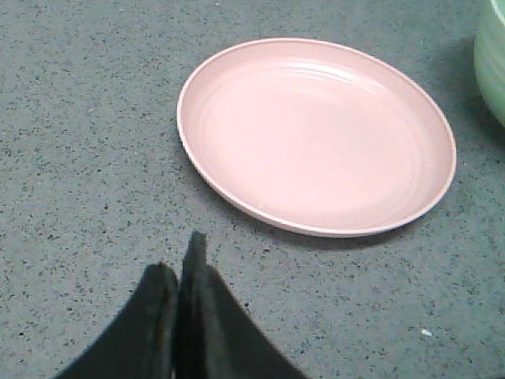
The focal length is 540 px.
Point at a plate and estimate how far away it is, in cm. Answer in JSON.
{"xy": [308, 132], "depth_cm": 41.6}
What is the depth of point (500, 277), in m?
0.344
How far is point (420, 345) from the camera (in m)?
0.311
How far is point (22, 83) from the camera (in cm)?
43.7
